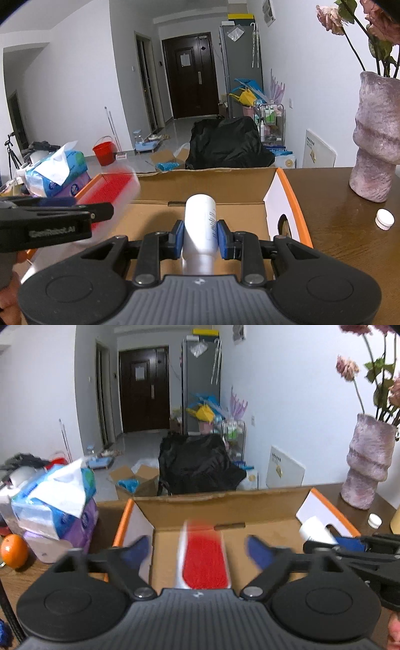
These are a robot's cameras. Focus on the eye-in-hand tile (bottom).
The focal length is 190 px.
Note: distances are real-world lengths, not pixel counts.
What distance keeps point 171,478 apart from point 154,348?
3.88 metres

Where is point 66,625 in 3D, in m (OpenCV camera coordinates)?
(-0.039, 0.039, 0.033)

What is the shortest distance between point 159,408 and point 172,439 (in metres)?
3.27

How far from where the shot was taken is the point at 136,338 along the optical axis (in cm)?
299.1

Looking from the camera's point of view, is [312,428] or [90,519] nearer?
[90,519]

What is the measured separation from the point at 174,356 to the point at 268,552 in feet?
15.17

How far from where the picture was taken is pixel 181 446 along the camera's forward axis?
4.353 ft

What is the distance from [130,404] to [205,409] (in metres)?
2.55

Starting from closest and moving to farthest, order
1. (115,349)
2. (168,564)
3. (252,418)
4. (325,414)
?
(168,564)
(325,414)
(252,418)
(115,349)

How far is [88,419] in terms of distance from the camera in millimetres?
2282

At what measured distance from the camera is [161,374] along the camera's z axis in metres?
3.64

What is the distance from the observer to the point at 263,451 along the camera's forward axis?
1494mm

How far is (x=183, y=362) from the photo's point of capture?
2211 millimetres

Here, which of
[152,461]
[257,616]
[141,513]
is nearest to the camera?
[257,616]

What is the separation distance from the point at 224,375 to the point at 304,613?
2715 millimetres

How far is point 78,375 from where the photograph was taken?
172.3 centimetres

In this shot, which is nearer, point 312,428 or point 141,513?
point 141,513

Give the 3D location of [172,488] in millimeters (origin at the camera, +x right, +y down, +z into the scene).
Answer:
(-163, -26, 1156)

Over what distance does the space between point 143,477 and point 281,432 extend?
1220 millimetres

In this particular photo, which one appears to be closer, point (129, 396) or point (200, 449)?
point (200, 449)

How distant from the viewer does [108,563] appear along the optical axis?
0.253 ft

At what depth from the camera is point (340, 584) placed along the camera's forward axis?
51 mm

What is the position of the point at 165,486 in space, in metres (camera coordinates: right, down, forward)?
(-0.199, -0.031, 1.099)
